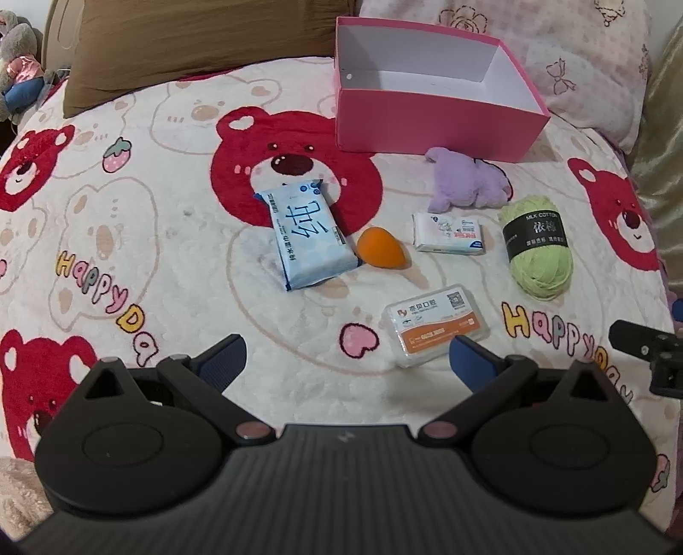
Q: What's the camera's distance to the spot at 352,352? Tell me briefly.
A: The spot at 352,352 appears at a camera distance of 30 centimeters.
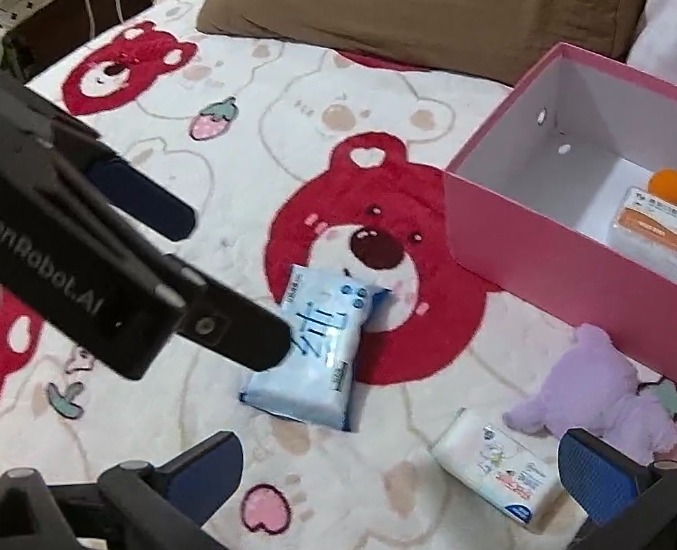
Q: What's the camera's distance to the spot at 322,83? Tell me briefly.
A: The spot at 322,83 appears at a camera distance of 62 centimeters.
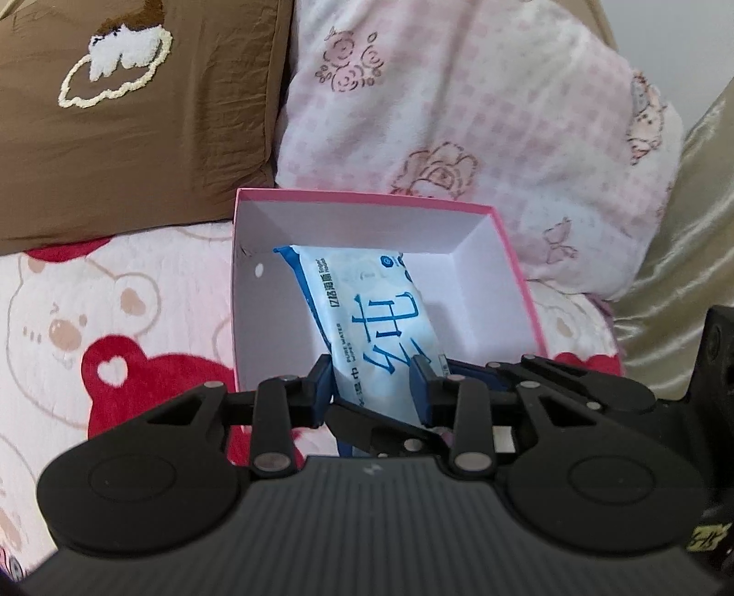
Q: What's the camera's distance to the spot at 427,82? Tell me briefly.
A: The spot at 427,82 appears at a camera distance of 31 centimeters.
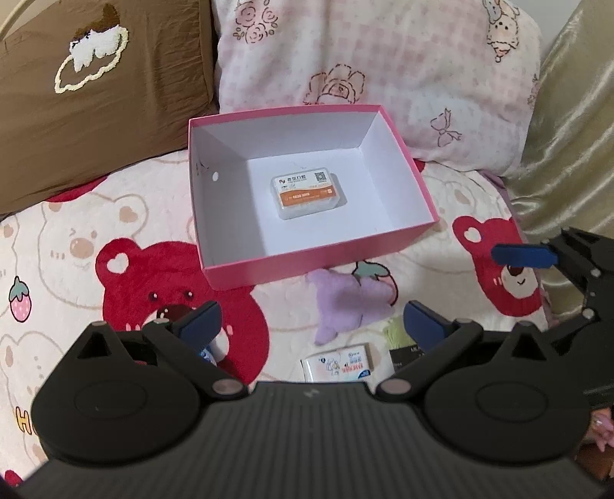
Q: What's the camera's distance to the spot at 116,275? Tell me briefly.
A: The spot at 116,275 appears at a camera distance of 33 centimeters.
